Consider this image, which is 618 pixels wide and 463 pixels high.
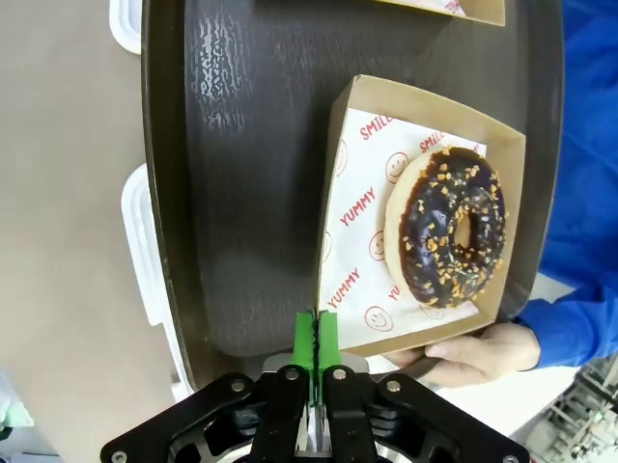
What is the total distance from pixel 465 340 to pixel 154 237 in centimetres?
31.4

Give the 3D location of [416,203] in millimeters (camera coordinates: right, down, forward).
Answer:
(51, -17, 160)

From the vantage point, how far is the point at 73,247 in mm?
325

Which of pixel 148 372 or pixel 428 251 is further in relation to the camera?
pixel 148 372

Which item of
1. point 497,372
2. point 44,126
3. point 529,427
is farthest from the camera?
point 529,427

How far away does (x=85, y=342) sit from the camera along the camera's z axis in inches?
14.23

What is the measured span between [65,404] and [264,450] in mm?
495

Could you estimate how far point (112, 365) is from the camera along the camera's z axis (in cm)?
38.5

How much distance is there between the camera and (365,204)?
6.77 inches

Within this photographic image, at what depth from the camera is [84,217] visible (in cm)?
32.1

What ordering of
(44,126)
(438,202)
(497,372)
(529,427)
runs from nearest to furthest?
(438,202) → (497,372) → (44,126) → (529,427)

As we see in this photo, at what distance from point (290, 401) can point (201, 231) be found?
118 mm

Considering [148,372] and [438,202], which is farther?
[148,372]

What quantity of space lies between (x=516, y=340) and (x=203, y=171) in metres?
0.269

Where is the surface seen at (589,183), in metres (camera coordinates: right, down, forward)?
(0.383, -0.075, 0.364)

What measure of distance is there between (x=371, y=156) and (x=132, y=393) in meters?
0.445

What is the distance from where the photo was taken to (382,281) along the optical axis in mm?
181

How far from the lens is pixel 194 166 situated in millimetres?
170

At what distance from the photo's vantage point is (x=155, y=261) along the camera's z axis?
0.353 metres

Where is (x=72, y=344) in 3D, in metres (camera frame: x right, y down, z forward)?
(-0.298, 0.134, 0.356)

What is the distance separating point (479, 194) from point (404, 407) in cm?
12.9

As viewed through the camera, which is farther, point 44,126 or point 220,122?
point 44,126

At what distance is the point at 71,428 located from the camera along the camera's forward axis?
0.388 m
